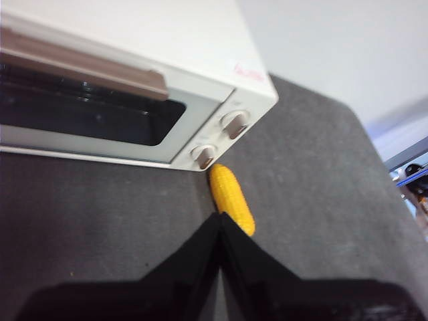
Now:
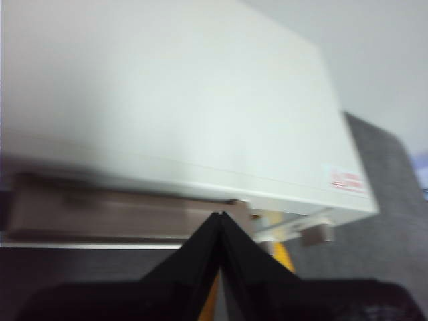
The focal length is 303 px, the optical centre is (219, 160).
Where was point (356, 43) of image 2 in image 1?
[283, 12]
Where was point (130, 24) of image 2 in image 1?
out of view
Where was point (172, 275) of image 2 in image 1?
on the gripper
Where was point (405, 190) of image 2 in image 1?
[355, 145]
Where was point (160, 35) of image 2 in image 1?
out of view
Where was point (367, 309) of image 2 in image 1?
on the gripper
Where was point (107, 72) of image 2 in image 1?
out of view
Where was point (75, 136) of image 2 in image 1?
out of view
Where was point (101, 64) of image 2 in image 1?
out of view
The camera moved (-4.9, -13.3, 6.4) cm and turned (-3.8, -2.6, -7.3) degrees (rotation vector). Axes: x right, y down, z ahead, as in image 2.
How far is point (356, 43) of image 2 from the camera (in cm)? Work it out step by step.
In image 1: (283, 12)
Lens distortion: small
Corrected for the turn = (283, 12) rotated by (3.8, 2.6, 7.3) degrees = (321, -5)
Parallax in y = -5 - 43 = -48 px
Pixels from centre = -5 - 160 = -165 px
Depth = (focal length * move down - pixels from centre * move ahead) / parallax = (303 * (-13.3) - (-165) * 6.4) / (-48) = (-4029.9 - (-1056)) / (-48) = -2973.9 / (-48) = 62.0 cm
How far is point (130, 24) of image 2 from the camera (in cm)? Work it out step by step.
In image 1: out of view, so can't triangulate
Depth: about 20.2 cm
